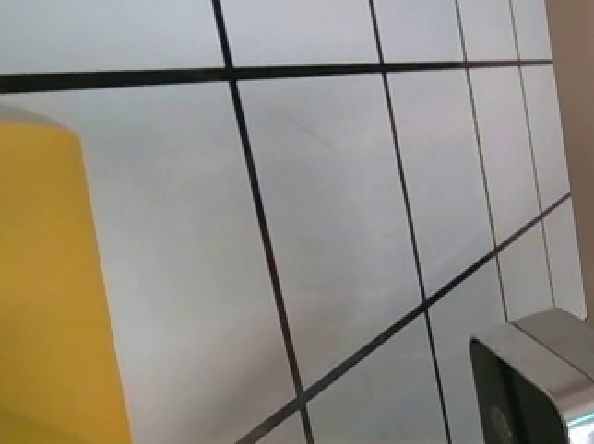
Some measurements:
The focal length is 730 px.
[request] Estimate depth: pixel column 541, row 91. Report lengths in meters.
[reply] 0.504 m
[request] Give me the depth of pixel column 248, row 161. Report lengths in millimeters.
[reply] 217 mm
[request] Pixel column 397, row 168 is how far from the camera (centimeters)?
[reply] 29.8 cm
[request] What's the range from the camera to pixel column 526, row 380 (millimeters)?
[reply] 138 mm
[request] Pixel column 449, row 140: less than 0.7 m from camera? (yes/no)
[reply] Yes
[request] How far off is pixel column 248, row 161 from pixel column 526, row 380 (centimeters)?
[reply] 11.0 cm
